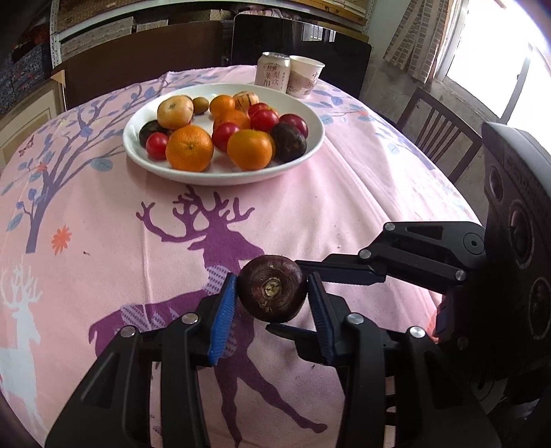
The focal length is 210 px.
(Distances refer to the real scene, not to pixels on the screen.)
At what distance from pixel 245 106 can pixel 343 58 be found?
4.003ft

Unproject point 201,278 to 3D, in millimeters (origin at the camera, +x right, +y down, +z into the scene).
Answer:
(-53, 39, 149)

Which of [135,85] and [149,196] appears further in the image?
[135,85]

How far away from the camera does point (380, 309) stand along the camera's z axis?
156 millimetres

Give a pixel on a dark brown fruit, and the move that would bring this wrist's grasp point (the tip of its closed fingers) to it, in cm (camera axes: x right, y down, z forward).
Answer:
(271, 293), offset (0.0, 0.2, -1.8)

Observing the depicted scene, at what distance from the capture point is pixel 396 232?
0.392 ft

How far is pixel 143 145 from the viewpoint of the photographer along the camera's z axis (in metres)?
0.20

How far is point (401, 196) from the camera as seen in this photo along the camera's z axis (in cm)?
24.5

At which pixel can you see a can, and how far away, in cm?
[271, 70], 30.5 cm

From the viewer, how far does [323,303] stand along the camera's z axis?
9.1 cm

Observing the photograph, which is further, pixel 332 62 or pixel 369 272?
pixel 332 62

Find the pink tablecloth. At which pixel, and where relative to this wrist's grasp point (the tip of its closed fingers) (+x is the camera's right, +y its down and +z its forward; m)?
(103, 214), offset (-0.167, -0.047, 0.029)

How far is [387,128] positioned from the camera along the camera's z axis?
0.35 m

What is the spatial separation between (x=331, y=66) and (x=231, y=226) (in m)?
1.33

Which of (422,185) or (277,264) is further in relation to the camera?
(422,185)

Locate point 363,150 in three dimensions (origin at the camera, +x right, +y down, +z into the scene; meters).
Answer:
(0.140, -0.117, 0.290)

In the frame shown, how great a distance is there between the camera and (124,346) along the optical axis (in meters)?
0.05

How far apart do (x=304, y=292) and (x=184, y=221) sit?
11.8 centimetres

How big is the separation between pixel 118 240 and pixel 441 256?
0.795ft

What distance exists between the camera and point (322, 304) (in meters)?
0.09

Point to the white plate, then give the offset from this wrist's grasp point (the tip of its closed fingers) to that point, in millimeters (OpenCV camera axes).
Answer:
(224,177), offset (-39, -74, 33)
